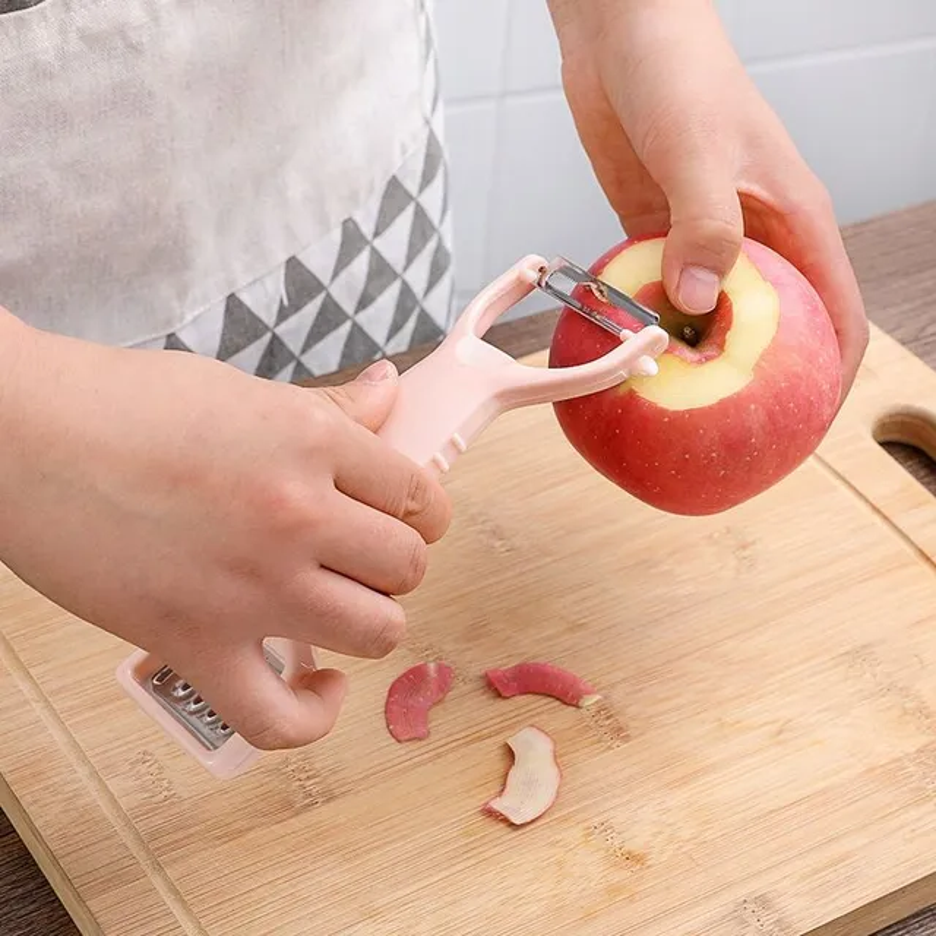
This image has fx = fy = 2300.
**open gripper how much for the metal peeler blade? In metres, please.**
around 0.012 m

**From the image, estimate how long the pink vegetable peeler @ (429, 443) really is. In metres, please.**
around 0.177 m

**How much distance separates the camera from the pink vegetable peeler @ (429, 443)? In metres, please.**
around 0.641 m

